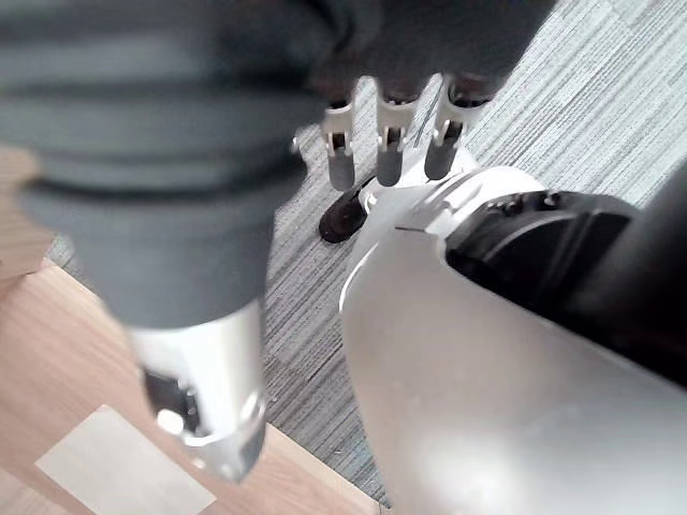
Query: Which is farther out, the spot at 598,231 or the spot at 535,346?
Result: The spot at 598,231.
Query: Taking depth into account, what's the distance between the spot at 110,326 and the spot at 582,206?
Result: About 596 mm.
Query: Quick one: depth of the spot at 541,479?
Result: About 68 mm.
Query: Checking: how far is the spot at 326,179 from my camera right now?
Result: About 553 mm.
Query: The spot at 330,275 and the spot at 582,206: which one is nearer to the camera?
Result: The spot at 582,206.
